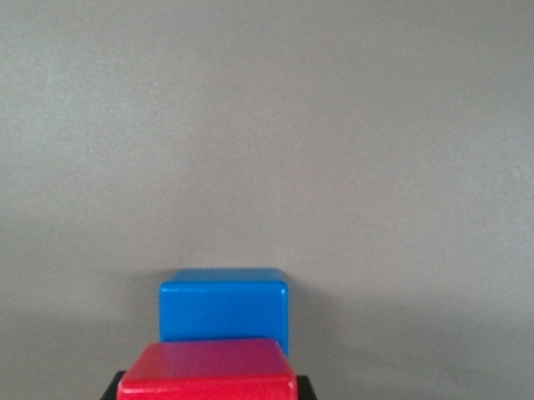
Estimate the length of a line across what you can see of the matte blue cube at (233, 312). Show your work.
Real size ≈ 4.9 cm
Endpoints: (159, 312), (289, 312)
Apparent size = 289 - 159 = 130 px
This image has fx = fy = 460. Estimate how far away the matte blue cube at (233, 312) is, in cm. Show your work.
Depth = focal length × real size / apparent size = 460 × 4.9 / 130 = 17.3 cm
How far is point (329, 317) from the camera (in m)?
0.217
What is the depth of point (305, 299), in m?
0.217
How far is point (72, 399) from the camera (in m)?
0.220
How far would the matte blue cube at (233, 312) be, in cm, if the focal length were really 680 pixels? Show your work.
Depth = focal length × real size / apparent size = 680 × 4.9 / 130 = 25.6 cm
